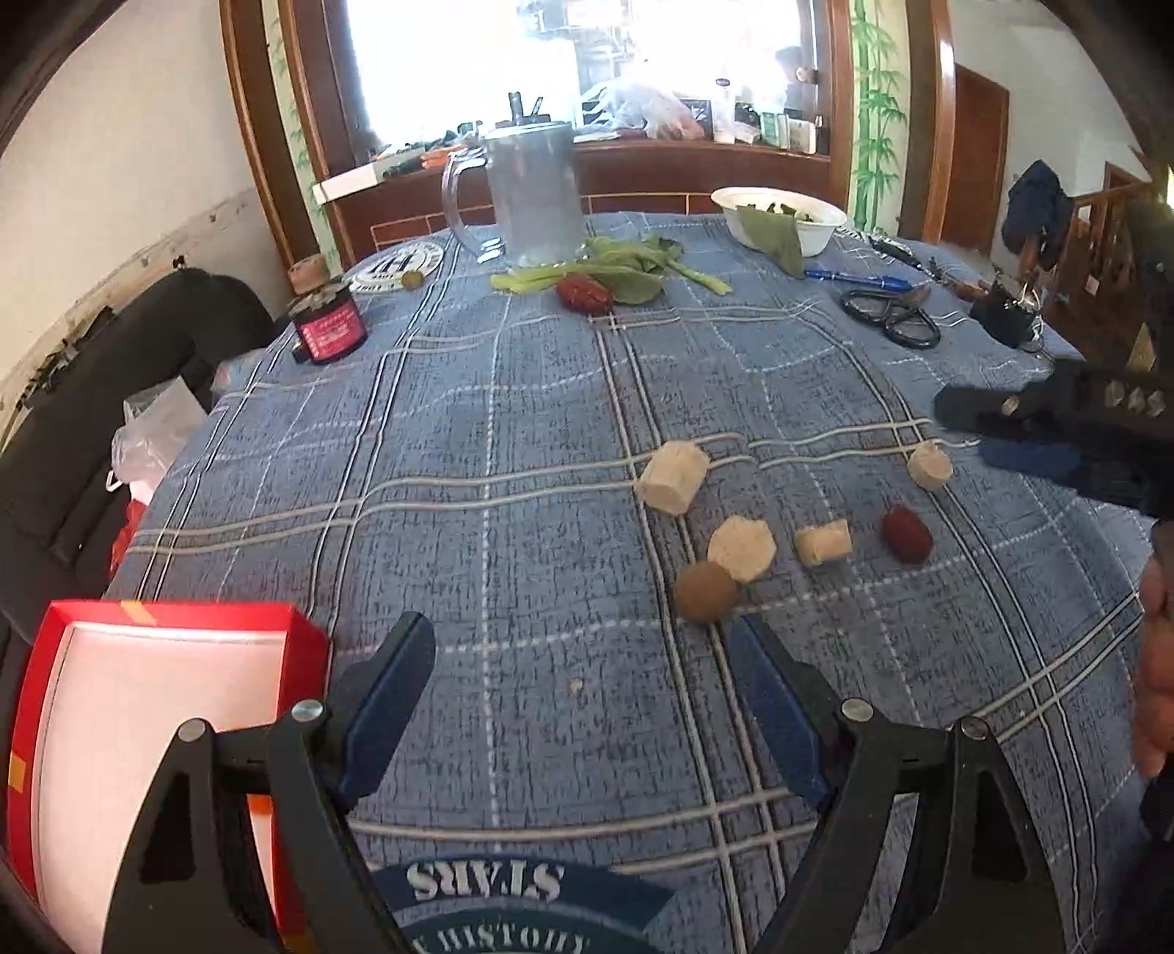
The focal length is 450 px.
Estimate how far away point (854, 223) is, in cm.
80.8
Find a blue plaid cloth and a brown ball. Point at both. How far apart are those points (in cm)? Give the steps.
Blue plaid cloth: pixel (513, 456), depth ≈ 22.3 cm
Brown ball: pixel (704, 591), depth ≈ 14.7 cm
Difference in the image plane ≈ 9.2 cm
Depth difference = 22.3 - 14.7 = 7.6 cm
Distance = √(difference in the image plane² + depth difference²) = √(9.2² + 7.6²) = 11.9 cm
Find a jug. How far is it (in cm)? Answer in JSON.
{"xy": [531, 195], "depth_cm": 32.0}
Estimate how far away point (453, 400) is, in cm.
25.9
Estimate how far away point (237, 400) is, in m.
0.302
